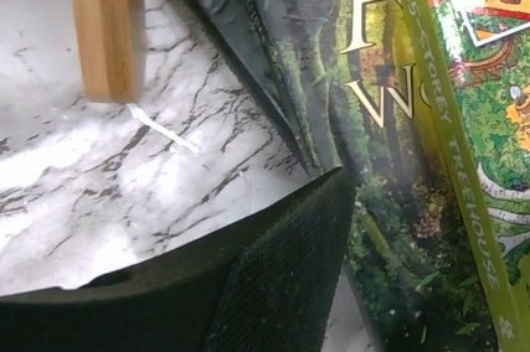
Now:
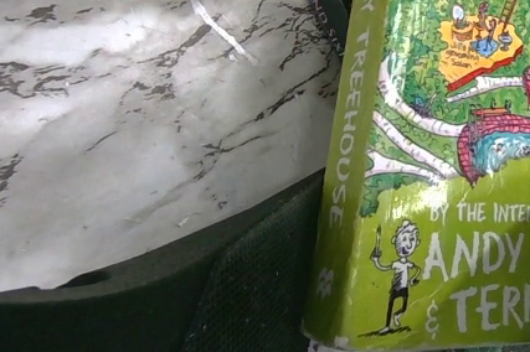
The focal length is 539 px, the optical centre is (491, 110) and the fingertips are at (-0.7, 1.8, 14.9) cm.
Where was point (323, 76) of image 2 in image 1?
[267, 149]
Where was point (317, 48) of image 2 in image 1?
[258, 124]
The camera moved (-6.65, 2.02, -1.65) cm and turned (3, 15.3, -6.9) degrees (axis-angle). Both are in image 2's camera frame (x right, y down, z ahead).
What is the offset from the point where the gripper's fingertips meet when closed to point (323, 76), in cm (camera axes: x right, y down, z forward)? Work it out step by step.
Same point in image 1: (267, 149)
Lens distortion: small
Corrected for the turn = (267, 149) rotated by (-3, -15.3, 6.9) degrees = (65, 145)
Shift in x = 65 - 323 = -258 px
Pixels from centre = 65 - 491 = -426 px
Depth = (focal length * move right - pixels from centre * move ahead) / shift = (539 * (-6.65) - (-426) * (-1.65)) / (-258) = (-3584.35 - 702.9) / (-258) = -4287.25 / (-258) = 16.6 cm
Right of the camera = (x - centre x) * depth / focal length = (323 - 491) * 16.6 / 539 = -5.2 cm
Down from the camera = (y - centre y) * depth / focal length = (76 - 110) * 16.6 / 539 = -1.0 cm
From the fingertips = (right, down, depth) - fingertips = (-5.2, -1.0, 16.6) - (-0.7, 1.8, 14.9) = (-4.5, -2.8, 1.7) cm
Between the fingers? no
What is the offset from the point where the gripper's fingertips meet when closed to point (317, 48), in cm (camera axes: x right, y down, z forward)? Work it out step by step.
Same point in image 1: (258, 124)
Lens distortion: small
Corrected for the turn = (258, 124) rotated by (-3, -15.3, 6.9) degrees = (57, 114)
Shift in x = 57 - 317 = -260 px
Pixels from centre = 57 - 491 = -434 px
Depth = (focal length * move right - pixels from centre * move ahead) / shift = (539 * (-6.65) - (-434) * (-1.65)) / (-260) = (-3584.35 - 716.1) / (-260) = -4300.45 / (-260) = 16.5 cm
Right of the camera = (x - centre x) * depth / focal length = (317 - 491) * 16.5 / 539 = -5.3 cm
Down from the camera = (y - centre y) * depth / focal length = (48 - 110) * 16.5 / 539 = -1.9 cm
From the fingertips = (right, down, depth) - fingertips = (-5.3, -1.9, 16.5) - (-0.7, 1.8, 14.9) = (-4.6, -3.7, 1.6) cm
Between the fingers? no
